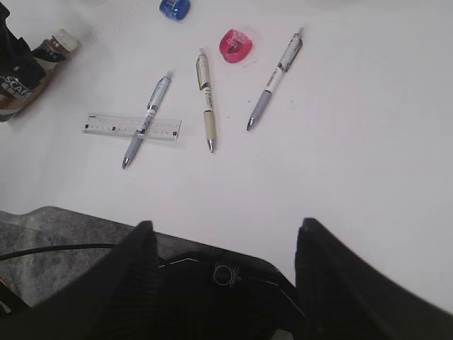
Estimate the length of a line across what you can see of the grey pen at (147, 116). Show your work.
Actual size: about 15.0 cm
Edge pixels: (123, 168), (169, 70)
Apparent size = sqrt((169 - 123)^2 + (168 - 70)^2) = 108 px
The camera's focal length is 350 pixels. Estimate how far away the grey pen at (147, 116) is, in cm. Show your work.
Distance from the camera = focal length * actual size / apparent size = 350 * 15.0 / 108 = 48.6 cm
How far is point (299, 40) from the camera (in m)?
0.44
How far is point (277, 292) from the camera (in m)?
0.89
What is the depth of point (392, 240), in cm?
36.6
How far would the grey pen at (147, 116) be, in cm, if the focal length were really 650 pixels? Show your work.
Distance from the camera = focal length * actual size / apparent size = 650 * 15.0 / 108 = 90.3 cm
